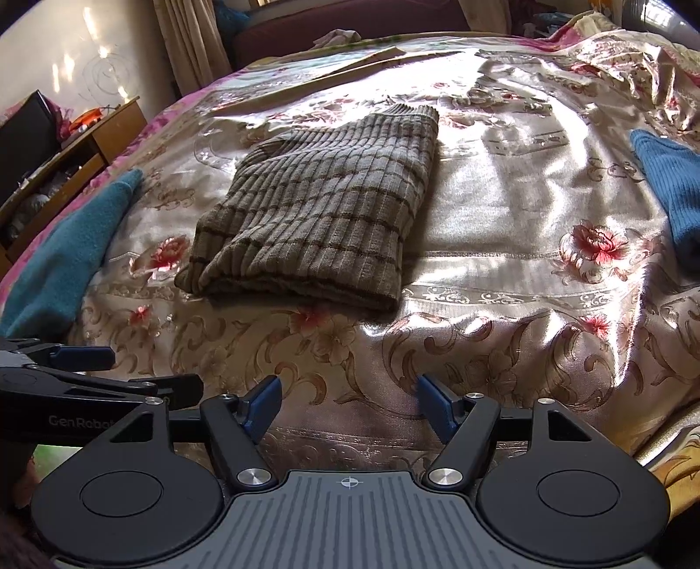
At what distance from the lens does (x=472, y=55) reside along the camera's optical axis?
62.0cm

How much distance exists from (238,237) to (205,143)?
40.6cm

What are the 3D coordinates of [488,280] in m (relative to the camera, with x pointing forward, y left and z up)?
(0.216, -0.094, 0.017)

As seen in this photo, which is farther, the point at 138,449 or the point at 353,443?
the point at 353,443

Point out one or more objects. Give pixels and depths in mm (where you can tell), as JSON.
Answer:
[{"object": "blue cloth", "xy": [674, 188]}, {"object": "shiny floral bedspread", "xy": [503, 219], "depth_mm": 250}, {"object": "wooden desk", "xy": [88, 140]}, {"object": "teal cloth", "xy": [66, 254]}]

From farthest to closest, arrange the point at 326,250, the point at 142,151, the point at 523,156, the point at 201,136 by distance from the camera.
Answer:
1. the point at 142,151
2. the point at 201,136
3. the point at 523,156
4. the point at 326,250

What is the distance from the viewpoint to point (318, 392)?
179 millimetres

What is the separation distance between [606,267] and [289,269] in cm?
23.0

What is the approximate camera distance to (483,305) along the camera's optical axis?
19.5 centimetres

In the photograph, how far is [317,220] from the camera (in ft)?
0.717

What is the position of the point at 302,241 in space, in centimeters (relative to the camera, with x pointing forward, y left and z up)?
(20.8, 3.3, 4.0)

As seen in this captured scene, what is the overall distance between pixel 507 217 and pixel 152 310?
32.9 cm

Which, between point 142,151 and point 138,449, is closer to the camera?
point 138,449

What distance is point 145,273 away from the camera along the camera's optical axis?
0.305 metres

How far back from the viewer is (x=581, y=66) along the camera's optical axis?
0.475 m

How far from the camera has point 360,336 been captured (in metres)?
0.187

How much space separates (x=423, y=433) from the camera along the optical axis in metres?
0.150

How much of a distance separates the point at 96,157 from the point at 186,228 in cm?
129.2
